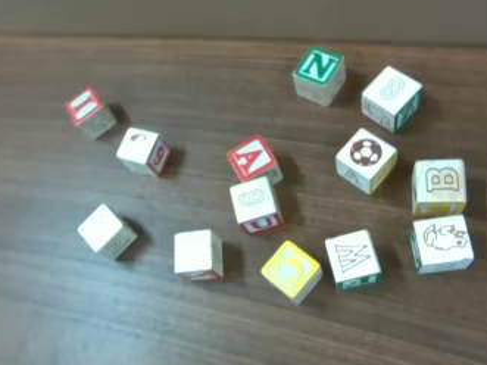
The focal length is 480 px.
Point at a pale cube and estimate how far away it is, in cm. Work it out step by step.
Pixel: (443, 253)
Edges: (438, 219), (445, 271)
Apparent size = sqrt((445 - 438)^2 + (271 - 219)^2) = 52 px
True size ≈ 3.4 cm
Distance from the camera = focal length * true size / apparent size = 480 * 3.4 / 52 = 31.4 cm
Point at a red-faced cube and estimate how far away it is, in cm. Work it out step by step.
Pixel: (250, 158)
Edges: (238, 174), (272, 155)
Apparent size = sqrt((272 - 238)^2 + (174 - 155)^2) = 39 px
True size ≈ 3.0 cm
Distance from the camera = focal length * true size / apparent size = 480 * 3.0 / 39 = 36.9 cm
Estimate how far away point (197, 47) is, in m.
0.452
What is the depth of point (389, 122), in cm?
35.2
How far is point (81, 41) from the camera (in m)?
0.506
